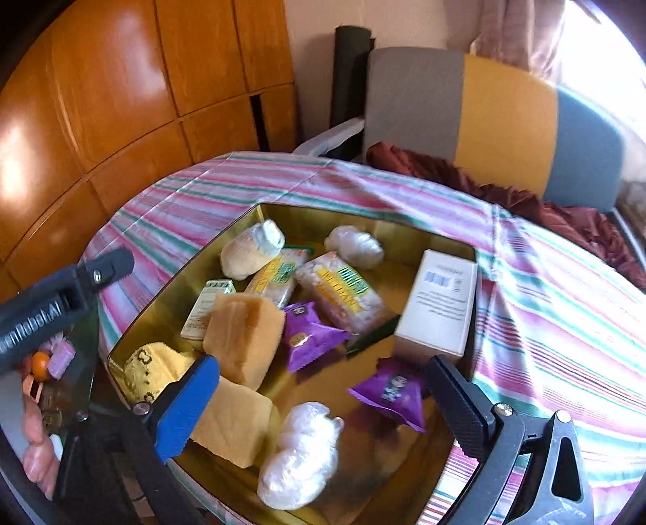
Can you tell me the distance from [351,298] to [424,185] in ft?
1.01

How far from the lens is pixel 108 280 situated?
94 mm

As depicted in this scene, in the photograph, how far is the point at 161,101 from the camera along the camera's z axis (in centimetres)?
52.3

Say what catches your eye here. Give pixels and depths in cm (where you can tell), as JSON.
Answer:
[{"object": "white box", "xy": [437, 303], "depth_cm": 17.0}, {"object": "striped tablecloth", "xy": [544, 323]}, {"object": "open gold tin", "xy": [173, 286], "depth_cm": 22.3}, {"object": "yellow patterned cloth", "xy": [149, 371], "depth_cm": 14.0}]

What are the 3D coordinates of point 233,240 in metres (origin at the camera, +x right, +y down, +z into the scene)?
(-0.093, -0.045, 0.253)

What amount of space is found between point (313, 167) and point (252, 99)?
2.443ft

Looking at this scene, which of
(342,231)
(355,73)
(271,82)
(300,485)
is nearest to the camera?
(300,485)

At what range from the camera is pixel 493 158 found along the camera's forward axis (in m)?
0.63

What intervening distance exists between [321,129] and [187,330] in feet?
4.31

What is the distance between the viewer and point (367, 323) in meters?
0.21

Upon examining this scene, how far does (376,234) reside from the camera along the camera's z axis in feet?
0.87

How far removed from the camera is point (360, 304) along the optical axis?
0.21 meters

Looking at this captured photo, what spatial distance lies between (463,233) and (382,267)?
142 mm

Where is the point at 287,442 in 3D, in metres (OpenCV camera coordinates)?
(-0.020, 0.092, 0.122)

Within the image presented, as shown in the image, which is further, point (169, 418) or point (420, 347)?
point (420, 347)

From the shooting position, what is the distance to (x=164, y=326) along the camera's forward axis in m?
0.22

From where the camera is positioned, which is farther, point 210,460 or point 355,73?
point 355,73

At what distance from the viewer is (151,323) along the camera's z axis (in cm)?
20.5
